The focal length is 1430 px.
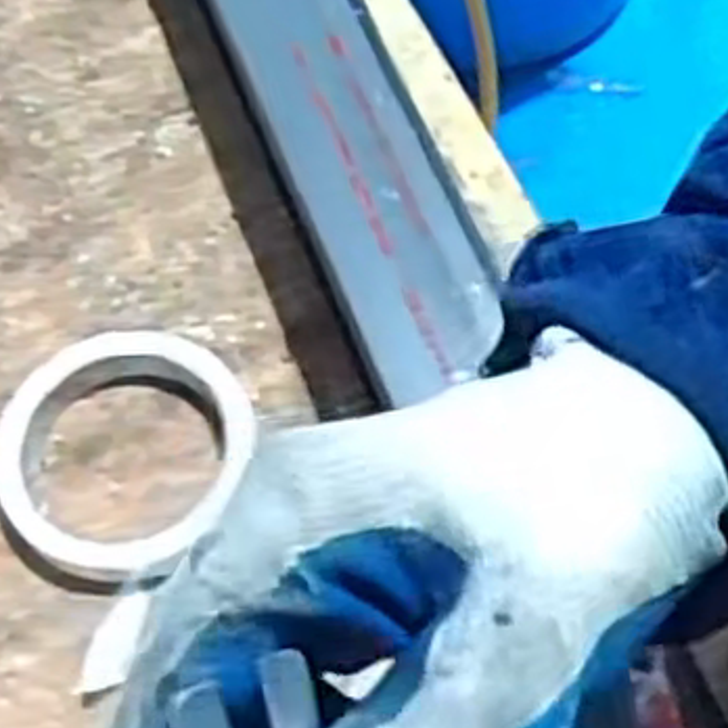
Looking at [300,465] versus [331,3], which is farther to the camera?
[331,3]

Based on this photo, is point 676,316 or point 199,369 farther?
point 199,369

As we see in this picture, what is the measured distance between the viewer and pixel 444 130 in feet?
2.041

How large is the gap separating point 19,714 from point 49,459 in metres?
0.097

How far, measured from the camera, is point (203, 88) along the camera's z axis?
640 mm

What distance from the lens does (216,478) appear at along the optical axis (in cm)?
55.3

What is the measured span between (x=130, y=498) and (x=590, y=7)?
44.43 inches

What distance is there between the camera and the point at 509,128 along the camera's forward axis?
1.553 metres

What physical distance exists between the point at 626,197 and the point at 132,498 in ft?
3.714

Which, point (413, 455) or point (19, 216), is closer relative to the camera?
point (413, 455)

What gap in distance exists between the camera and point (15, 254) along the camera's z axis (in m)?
0.601

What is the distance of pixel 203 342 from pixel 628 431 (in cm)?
33.7

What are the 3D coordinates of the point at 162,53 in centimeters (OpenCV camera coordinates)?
(-9.1, -14.0, 64.6)

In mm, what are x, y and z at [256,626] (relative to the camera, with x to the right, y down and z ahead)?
(-17, 41, 230)

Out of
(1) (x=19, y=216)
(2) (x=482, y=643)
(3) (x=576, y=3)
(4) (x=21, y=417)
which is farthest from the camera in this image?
(3) (x=576, y=3)

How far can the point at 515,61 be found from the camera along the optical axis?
1544mm

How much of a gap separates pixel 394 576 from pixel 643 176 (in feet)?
4.655

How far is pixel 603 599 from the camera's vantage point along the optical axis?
0.791ft

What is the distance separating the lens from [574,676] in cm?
23.2

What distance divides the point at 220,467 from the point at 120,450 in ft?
0.133

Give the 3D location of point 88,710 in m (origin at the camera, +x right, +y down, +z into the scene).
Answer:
(-0.096, 0.121, 0.514)

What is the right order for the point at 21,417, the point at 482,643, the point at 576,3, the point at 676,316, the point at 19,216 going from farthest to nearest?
the point at 576,3
the point at 19,216
the point at 21,417
the point at 676,316
the point at 482,643

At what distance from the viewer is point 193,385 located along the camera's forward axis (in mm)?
570
